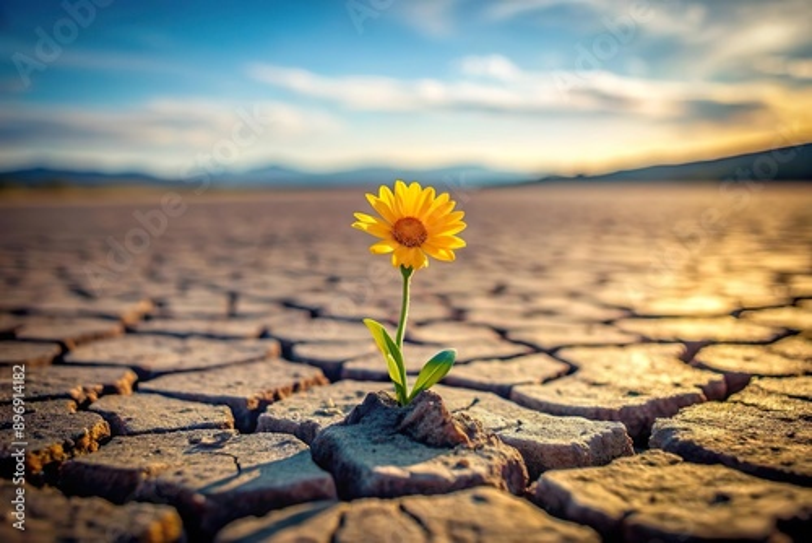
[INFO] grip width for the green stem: 0.003 m
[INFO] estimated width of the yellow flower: 0.054 m
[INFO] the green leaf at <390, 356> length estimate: 0.045 m
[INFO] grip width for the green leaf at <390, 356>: 0.009 m
